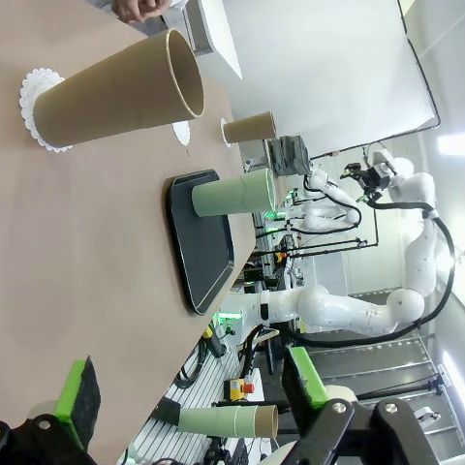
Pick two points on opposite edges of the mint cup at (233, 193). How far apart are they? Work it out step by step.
Actual size: about 6.6 cm
Edges: (231, 178), (236, 212)
Size in pixels = sqrt((236 - 231)^2 + (212 - 178)^2) = 34 px
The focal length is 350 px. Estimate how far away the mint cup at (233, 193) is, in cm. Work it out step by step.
Depth = focal length * actual size / size in pixels = 350 * 6.6 / 34 = 67.9 cm
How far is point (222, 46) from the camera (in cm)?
135.0
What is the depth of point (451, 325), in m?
3.179
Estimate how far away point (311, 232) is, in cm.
275.3
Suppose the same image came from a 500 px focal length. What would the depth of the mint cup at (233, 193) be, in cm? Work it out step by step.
Depth = focal length * actual size / size in pixels = 500 * 6.6 / 34 = 97.1 cm
